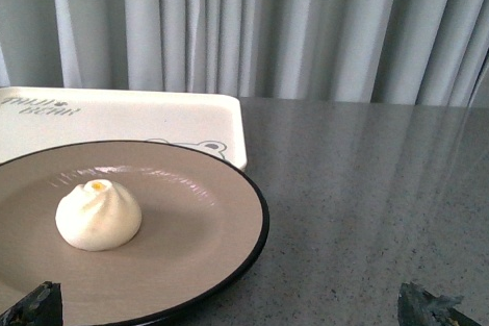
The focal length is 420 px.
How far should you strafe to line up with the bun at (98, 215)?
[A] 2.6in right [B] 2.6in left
[B] 2.6in left
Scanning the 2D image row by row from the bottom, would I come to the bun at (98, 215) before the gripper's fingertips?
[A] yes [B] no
[B] no
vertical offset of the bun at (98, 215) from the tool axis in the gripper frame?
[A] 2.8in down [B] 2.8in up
[A] 2.8in down
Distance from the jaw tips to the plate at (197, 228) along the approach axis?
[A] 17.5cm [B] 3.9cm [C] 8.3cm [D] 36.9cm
[A] 17.5cm
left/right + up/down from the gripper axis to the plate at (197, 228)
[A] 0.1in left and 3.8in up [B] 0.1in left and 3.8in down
[B] 0.1in left and 3.8in down
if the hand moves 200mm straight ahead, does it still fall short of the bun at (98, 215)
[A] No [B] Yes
[A] No
